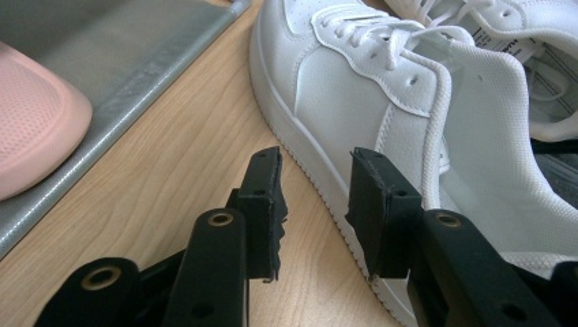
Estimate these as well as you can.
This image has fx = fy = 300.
Q: Give me the range from the camera to pixel (x=409, y=265).
A: Maybe 8.0 cm.
Q: Where along the depth axis is pixel (x=62, y=209), counting from the camera?
A: Depth: 16.4 cm.
Q: How far back from the lens is pixel (x=323, y=150)?
A: Its depth is about 17.3 cm.
Q: Tell me how far into the scene pixel (x=134, y=53) sits, measured from the camera.
A: Estimated at 22.2 cm.
Q: depth of pixel (x=423, y=48)
A: 16.6 cm or so.
